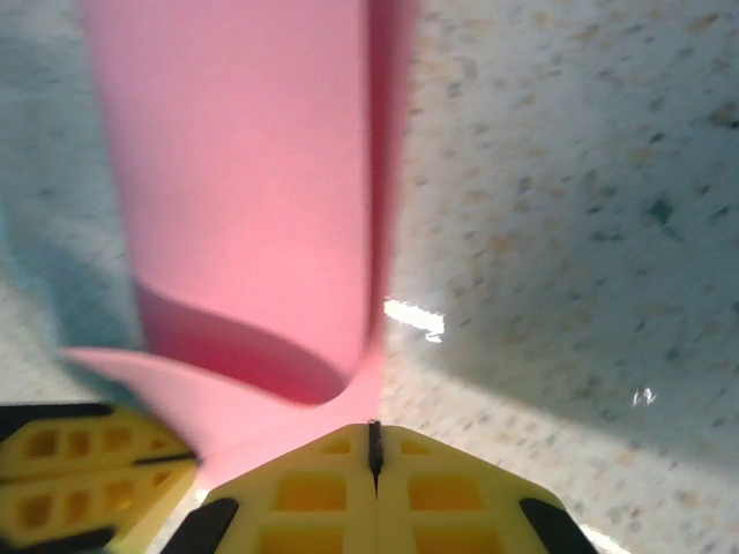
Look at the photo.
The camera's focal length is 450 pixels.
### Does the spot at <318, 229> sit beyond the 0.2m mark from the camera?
no

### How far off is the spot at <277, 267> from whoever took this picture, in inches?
4.7in

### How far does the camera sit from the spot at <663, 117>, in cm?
6.7cm

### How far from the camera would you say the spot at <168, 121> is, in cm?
11.9cm

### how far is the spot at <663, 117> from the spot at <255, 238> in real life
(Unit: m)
0.092m

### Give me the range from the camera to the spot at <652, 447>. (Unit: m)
0.087m

